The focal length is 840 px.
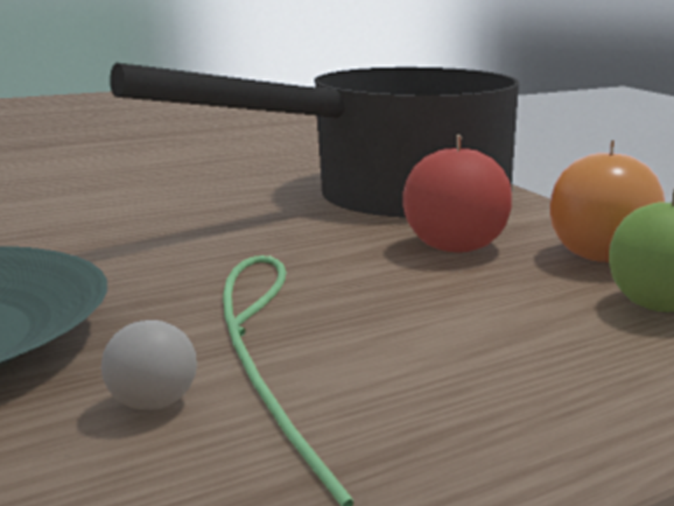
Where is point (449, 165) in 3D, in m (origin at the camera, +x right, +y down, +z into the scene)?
(0.074, -0.058, 0.546)

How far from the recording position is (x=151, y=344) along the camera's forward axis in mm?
375

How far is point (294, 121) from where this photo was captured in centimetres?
103.2

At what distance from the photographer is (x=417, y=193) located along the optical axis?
0.552 m

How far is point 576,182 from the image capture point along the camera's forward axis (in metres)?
0.524

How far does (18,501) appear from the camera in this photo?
13.12 inches

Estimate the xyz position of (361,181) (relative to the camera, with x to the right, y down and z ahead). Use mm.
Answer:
(21, -56, 661)

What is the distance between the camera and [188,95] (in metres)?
0.575

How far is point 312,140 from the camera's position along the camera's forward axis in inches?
36.54

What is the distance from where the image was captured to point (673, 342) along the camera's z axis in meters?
0.430

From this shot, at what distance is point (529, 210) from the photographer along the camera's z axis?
66.5cm

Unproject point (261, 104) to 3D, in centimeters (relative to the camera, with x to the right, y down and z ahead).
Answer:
(-5.0, -10.5, 60.9)
